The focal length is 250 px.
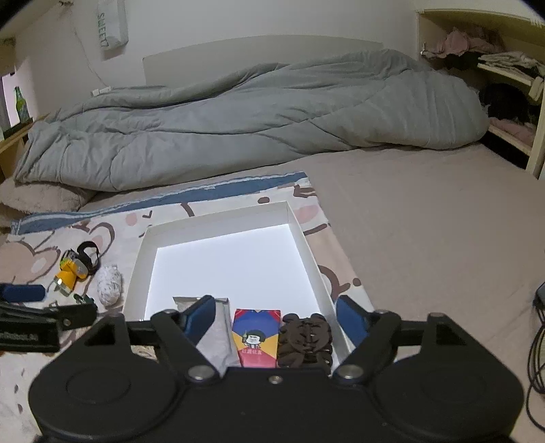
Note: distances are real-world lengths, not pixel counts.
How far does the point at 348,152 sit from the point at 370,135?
0.093 meters

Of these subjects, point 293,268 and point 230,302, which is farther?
point 293,268

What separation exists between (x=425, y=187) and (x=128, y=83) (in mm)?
1319

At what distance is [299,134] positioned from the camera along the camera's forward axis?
69.8 centimetres

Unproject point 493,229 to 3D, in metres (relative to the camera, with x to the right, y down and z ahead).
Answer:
(0.501, -0.018, 0.432)

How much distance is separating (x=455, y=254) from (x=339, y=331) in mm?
309

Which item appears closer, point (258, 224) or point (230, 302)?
point (230, 302)

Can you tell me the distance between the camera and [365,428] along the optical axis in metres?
0.037

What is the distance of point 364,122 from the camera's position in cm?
69.7

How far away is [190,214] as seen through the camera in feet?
1.693

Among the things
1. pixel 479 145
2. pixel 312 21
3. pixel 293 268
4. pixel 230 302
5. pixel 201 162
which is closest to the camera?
pixel 230 302

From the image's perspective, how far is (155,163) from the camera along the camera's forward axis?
65.3cm

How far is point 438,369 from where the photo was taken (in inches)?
1.95

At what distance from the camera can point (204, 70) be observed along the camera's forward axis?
94.8 cm

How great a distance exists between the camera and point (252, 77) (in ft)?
2.938

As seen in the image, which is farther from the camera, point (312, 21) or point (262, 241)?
point (312, 21)

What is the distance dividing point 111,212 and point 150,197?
0.119 m

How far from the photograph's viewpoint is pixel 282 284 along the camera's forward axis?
0.384 metres

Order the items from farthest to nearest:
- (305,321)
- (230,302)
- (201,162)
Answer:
(201,162), (230,302), (305,321)

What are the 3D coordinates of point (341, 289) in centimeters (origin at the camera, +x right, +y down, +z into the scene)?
(8.9, 7.3, 34.4)

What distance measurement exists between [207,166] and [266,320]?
0.505 m

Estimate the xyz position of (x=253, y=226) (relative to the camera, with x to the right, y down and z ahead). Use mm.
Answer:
(-46, -20, 483)

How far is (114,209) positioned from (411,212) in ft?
2.472
